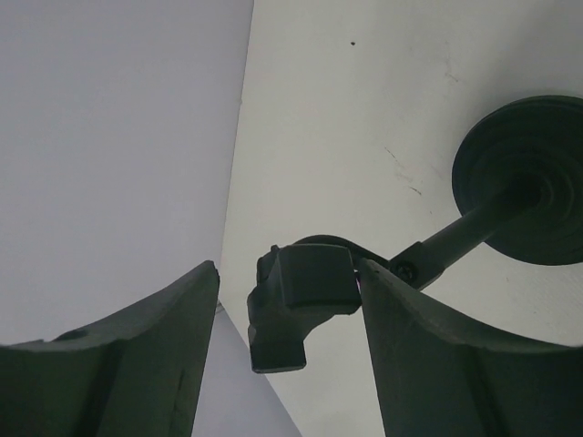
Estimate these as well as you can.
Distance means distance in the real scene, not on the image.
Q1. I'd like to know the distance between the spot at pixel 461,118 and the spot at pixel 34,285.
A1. 666 mm

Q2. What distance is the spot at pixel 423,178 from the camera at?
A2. 310 mm

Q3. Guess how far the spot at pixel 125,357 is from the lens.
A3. 66 mm

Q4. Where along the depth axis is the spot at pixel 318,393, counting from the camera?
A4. 706 mm

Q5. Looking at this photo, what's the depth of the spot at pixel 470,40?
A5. 237 mm

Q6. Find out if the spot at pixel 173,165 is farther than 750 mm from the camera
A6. Nope

